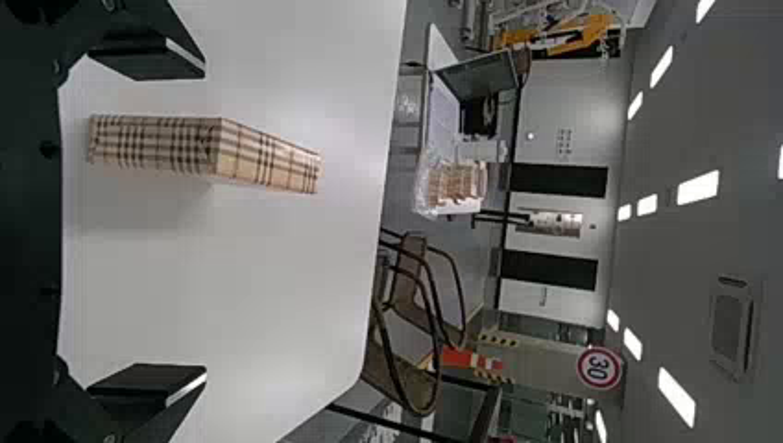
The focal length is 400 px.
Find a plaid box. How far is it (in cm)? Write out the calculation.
Position in the image: (167, 144)
Edge pixels: (201, 175), (209, 118)
Size in the image = √((209 − 201)² + (175 − 118)²) = 58 px
Real size ≈ 3.1 cm
Distance from the camera = focal length × real size ÷ size in the image = 400 × 3.1 ÷ 58 = 21.4 cm
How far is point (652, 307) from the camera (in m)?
5.93
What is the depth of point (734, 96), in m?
4.08
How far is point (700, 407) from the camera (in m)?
3.94
